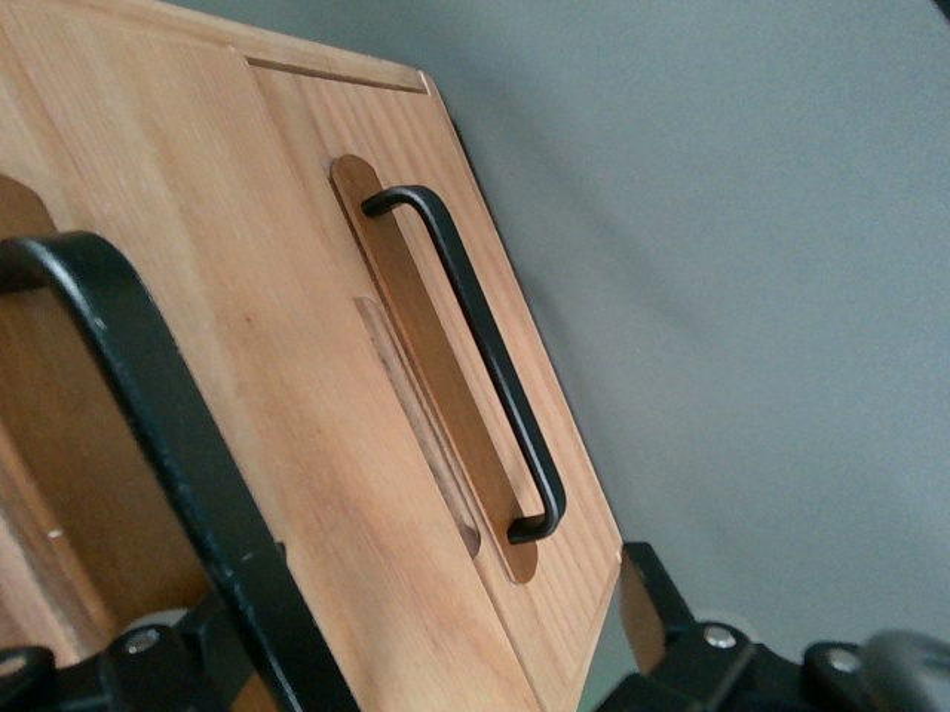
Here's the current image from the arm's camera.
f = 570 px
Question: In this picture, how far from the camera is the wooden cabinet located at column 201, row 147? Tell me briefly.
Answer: The wooden cabinet located at column 201, row 147 is at a depth of 16.6 cm.

